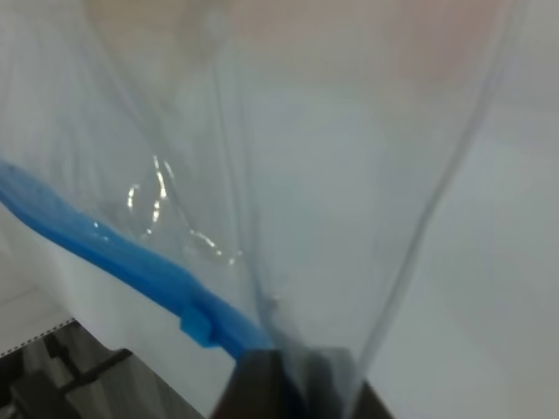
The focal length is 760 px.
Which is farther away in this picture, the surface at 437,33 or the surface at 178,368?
The surface at 178,368.

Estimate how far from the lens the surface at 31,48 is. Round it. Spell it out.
Forty-two centimetres.

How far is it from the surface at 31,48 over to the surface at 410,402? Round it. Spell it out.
Twenty-eight centimetres.

